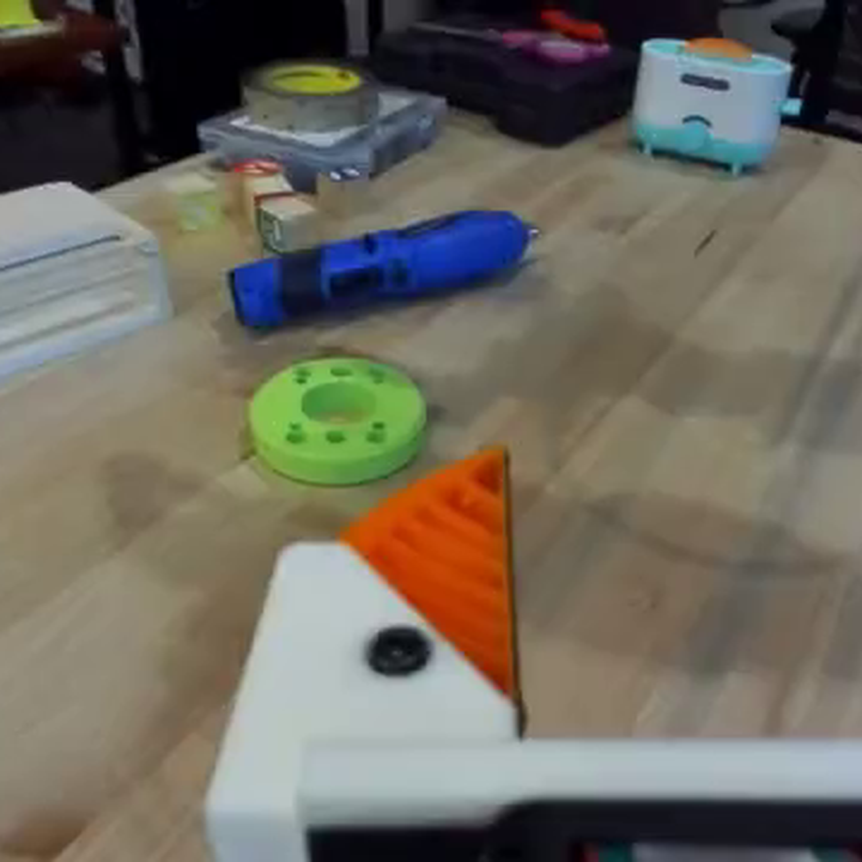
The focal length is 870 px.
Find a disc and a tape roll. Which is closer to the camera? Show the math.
Disc: at (338, 410), depth ≈ 45.9 cm
Tape roll: at (307, 94), depth ≈ 69.1 cm
Comparison: 45.9 < 69.1
Closer: disc
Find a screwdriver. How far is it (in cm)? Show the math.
Position in the image: (439, 255)
Opposite edges: (235, 304), (536, 231)
Span in the image = √((536 - 235)² + (304 - 231)²) = 310 px
Actual span ≈ 20.0 cm
Distance from the camera = focal length × actual span / span in the image = 870 × 20.0 / 310 = 56.1 cm
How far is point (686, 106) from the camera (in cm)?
78.0
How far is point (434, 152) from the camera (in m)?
0.791
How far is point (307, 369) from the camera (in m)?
0.464
